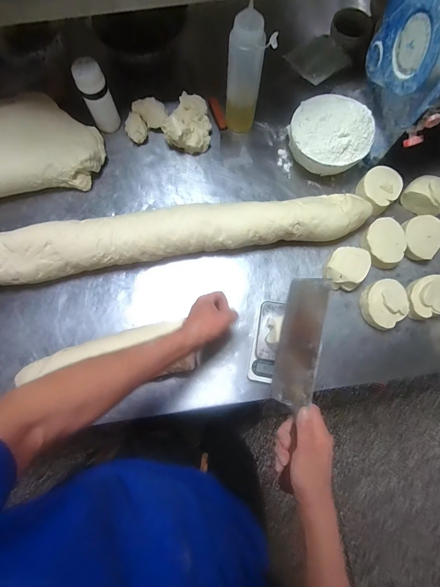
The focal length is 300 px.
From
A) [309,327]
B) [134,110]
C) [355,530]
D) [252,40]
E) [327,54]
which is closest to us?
[309,327]

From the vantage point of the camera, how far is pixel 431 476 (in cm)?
140.2

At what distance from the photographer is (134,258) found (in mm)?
650

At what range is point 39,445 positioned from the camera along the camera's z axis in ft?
1.048

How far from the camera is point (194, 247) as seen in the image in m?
0.652

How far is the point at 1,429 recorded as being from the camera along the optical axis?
0.960 feet

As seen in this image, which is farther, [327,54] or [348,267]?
[327,54]

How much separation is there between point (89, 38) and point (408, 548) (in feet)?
7.425

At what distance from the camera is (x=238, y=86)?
2.162ft

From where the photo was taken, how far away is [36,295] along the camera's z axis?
0.687m

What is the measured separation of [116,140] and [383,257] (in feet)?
2.393

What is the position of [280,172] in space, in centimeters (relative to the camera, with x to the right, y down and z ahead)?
(15.4, -31.1, 76.7)

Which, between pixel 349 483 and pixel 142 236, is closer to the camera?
pixel 142 236

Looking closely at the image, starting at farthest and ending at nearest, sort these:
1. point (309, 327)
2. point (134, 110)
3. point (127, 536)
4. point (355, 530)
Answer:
point (355, 530) → point (134, 110) → point (309, 327) → point (127, 536)

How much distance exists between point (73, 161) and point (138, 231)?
267mm

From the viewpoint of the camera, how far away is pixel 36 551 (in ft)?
0.728

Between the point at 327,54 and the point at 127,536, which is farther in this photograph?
the point at 327,54

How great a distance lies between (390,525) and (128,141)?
6.222 feet

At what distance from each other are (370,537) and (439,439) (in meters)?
0.558

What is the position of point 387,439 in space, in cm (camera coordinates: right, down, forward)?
(79.8, 69.5, 142.6)

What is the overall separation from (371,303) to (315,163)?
34.2 cm

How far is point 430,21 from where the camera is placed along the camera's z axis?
19.30 inches

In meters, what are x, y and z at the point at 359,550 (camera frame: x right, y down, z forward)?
(0.633, 1.163, 1.355)
